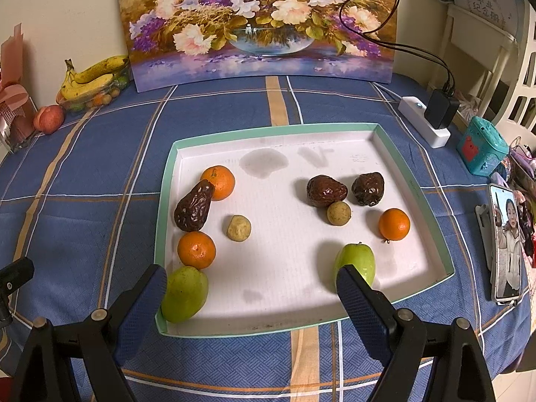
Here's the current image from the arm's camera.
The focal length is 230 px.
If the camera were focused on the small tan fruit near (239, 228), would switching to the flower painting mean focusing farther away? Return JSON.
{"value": "yes"}
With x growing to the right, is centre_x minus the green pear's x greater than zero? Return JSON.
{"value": "yes"}
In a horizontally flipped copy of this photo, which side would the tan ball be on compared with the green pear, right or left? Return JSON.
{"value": "left"}
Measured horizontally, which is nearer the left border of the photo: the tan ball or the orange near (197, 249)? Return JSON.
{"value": "the orange"}
